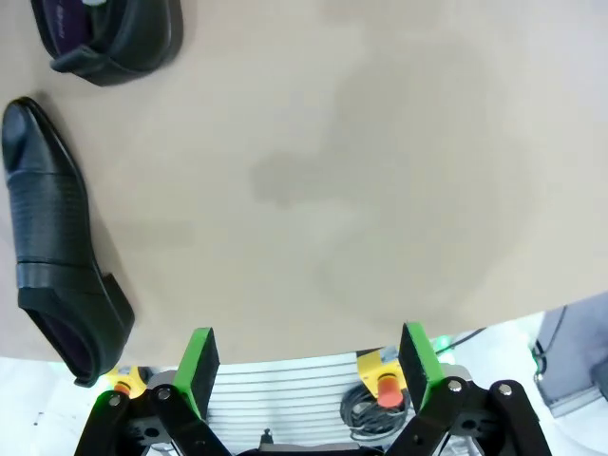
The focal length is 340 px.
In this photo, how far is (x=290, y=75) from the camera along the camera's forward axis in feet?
0.741

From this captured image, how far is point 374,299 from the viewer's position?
324mm

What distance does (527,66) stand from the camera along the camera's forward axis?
0.685 feet

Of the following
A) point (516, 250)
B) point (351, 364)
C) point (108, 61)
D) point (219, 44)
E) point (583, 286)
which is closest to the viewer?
point (108, 61)

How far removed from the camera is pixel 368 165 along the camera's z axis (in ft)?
0.848

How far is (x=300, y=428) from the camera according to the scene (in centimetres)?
69.9

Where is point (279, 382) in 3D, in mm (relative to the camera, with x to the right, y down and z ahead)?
(-47, 276, 607)

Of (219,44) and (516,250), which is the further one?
(516,250)

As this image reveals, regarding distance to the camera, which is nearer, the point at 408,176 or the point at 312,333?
the point at 408,176

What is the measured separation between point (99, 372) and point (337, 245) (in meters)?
0.258

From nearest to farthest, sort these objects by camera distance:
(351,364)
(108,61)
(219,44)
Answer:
(108,61), (219,44), (351,364)

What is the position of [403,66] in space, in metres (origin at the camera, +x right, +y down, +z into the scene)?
(0.070, -0.121, 0.219)

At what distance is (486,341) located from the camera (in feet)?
1.582

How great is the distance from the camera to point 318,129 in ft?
0.806

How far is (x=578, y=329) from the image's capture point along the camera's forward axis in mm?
1605

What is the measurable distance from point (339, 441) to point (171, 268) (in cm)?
66.4

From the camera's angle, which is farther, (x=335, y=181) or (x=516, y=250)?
(x=516, y=250)

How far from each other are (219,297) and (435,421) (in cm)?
27.6

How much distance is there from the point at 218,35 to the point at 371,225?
19.3cm

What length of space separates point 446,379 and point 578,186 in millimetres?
287

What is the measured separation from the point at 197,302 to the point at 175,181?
0.129m

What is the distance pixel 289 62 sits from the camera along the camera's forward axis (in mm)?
221

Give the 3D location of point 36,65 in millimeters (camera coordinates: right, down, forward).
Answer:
(-237, -151, 210)
